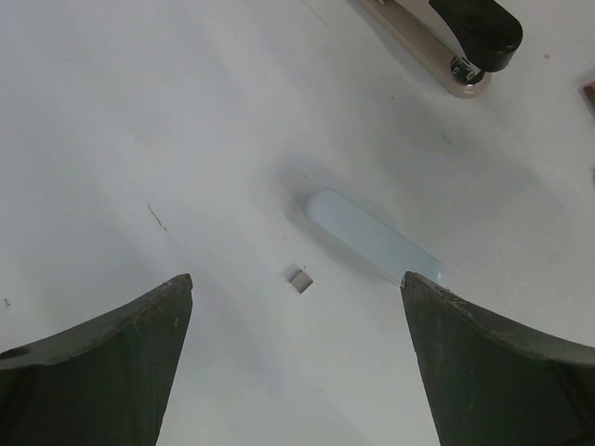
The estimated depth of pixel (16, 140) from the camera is 29 centimeters.
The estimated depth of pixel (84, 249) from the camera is 29 centimeters.
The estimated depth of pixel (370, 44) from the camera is 28 centimeters.
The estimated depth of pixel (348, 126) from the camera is 28 centimeters.
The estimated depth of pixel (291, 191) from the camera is 29 centimeters.
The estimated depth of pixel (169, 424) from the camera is 29 centimeters.
